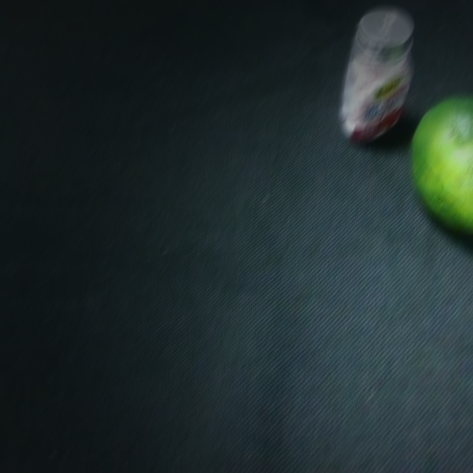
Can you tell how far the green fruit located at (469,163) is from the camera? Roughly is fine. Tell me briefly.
About 35 centimetres from the camera.
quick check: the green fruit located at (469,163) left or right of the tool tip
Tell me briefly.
Looks like right.
